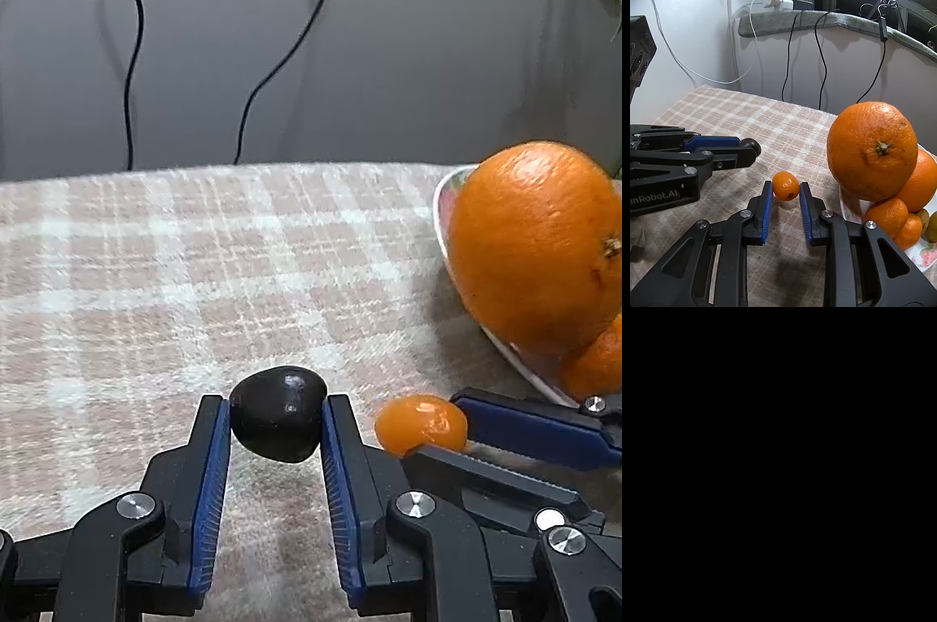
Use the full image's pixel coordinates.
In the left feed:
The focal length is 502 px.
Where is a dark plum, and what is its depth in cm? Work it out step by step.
Location: (278, 413)
Endpoints: (270, 459), (281, 367)
Size in pixels = √((281 − 270)² + (459 − 367)²) = 93 px
True size ≈ 2.3 cm
Distance from the camera = focal length × true size / size in pixels = 502 × 2.3 / 93 = 12.4 cm
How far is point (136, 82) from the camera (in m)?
0.379
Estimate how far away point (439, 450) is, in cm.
12.9
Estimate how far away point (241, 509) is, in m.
0.142
